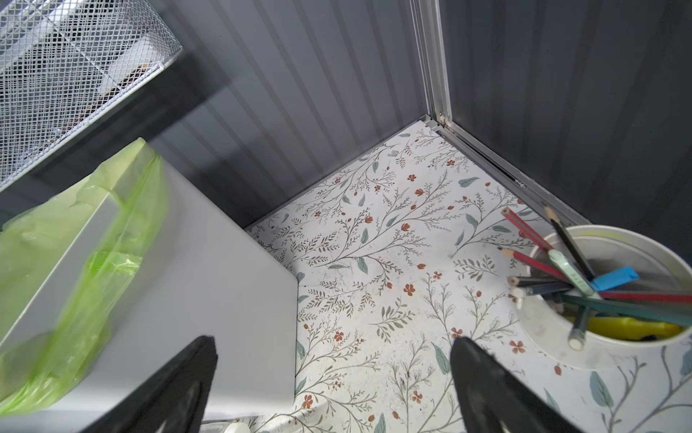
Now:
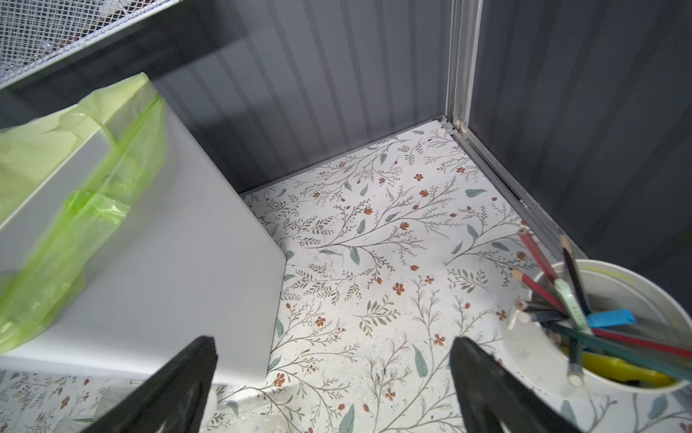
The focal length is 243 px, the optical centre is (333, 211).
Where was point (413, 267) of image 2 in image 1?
[420, 266]
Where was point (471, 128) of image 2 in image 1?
[456, 121]
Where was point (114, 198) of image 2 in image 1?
[127, 253]
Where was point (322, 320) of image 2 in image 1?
[340, 335]
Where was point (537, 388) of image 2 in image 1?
[562, 364]
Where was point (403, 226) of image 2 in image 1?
[405, 228]
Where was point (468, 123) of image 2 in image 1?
[451, 117]
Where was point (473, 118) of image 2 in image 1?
[455, 111]
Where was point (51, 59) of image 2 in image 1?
[61, 141]
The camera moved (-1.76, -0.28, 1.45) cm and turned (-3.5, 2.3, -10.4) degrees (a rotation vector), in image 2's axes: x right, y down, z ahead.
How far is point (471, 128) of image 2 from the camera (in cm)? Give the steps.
In image 1: (456, 121)
Lens distortion: small
With the camera's turn undone = (456, 121) rotated by (3.5, -2.3, 10.4) degrees = (462, 129)
Shift in x = 462 - 471 = -9 px, too small to triangulate
Depth ~ 55.3 cm
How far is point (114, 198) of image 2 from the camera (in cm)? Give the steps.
In image 1: (127, 253)
Lens distortion: small
With the camera's turn undone = (127, 253) rotated by (3.5, -2.3, 10.4) degrees = (108, 199)
Shift in x = 108 - 114 = -6 px, too small to triangulate
Depth ~ 17.4 cm
